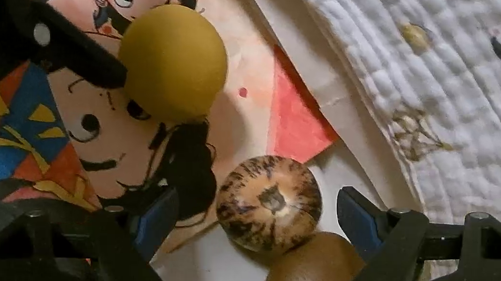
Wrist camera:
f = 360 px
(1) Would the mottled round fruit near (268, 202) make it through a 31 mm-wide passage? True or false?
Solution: false
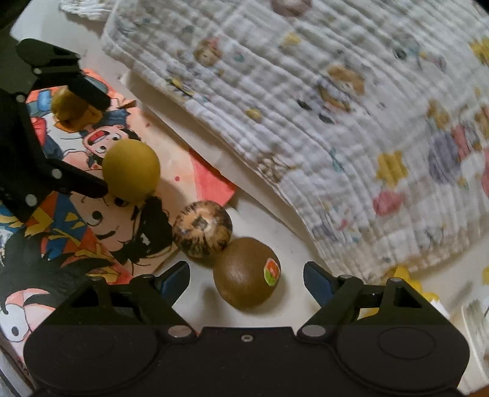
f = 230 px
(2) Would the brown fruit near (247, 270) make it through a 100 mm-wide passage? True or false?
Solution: true
